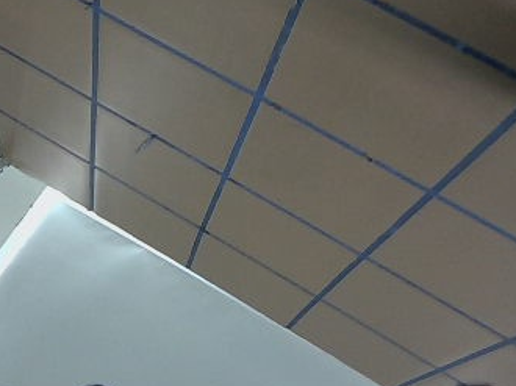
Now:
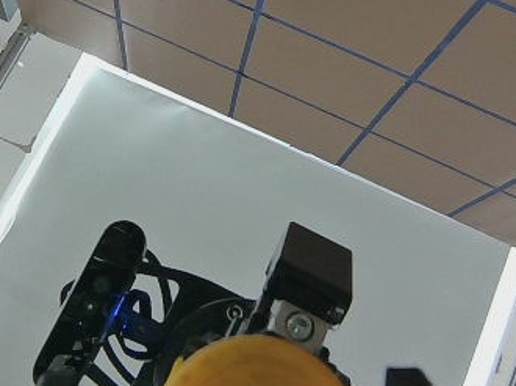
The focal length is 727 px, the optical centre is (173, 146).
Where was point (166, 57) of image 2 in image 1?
[133, 204]
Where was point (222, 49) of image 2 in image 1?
[188, 204]
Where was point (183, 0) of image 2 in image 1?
[156, 157]
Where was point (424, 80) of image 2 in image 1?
[374, 258]
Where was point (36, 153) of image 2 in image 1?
out of view
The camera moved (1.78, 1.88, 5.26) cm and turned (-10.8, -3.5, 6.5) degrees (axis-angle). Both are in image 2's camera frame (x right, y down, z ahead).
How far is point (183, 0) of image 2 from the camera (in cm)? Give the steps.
In image 1: (156, 157)
Lens distortion: small
Corrected for the turn = (156, 157) rotated by (10.8, 3.5, -6.5) degrees = (194, 18)
Disparity in y = 18 − 0 = 18 px
Pixels from centre = 18 − 146 = -128 px
Depth = (focal length × move down − pixels from centre × move ahead) ÷ disparity = (727 × 1.88 − (-128) × 5.26) ÷ 18 = (1366.76 − (-673.28)) ÷ 18 = 2040.04 ÷ 18 = 113.3 cm
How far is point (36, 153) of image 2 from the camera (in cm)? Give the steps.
In image 1: out of view, so can't triangulate
Depth by eye ≈ 241.5 cm
